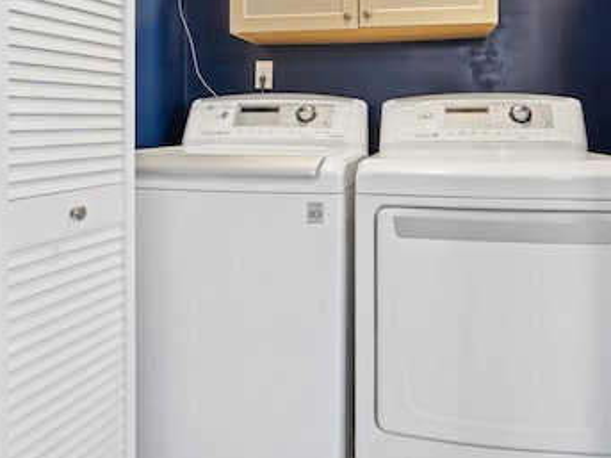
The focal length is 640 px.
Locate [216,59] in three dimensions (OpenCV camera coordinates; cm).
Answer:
(-36, -69, 256)

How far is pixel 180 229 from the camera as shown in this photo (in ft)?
5.53

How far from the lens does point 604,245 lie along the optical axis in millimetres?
1435

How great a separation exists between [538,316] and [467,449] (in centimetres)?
37

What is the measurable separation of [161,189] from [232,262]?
0.90ft

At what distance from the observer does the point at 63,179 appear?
1336mm

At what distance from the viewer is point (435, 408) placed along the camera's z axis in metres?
1.58

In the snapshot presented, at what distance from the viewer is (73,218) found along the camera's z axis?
1.36m

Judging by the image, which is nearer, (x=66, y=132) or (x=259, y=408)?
(x=66, y=132)

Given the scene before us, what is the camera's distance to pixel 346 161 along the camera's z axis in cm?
168

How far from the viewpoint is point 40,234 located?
1.26m

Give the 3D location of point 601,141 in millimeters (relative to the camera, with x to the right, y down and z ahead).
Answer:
(1086, -321, 2288)

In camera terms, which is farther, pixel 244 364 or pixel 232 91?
pixel 232 91

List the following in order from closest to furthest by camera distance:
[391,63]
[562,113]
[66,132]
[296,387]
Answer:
[66,132]
[296,387]
[562,113]
[391,63]

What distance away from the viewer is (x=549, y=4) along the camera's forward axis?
226 cm

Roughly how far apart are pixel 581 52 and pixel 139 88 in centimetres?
158

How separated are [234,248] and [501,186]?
2.23 feet

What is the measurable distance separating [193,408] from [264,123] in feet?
3.20

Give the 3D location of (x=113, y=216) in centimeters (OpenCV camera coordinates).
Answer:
(-45, -3, 152)

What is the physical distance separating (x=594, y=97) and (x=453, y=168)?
108cm

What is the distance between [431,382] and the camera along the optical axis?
5.17 feet

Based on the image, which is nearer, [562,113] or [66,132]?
[66,132]

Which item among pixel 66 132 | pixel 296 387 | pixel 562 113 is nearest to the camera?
pixel 66 132
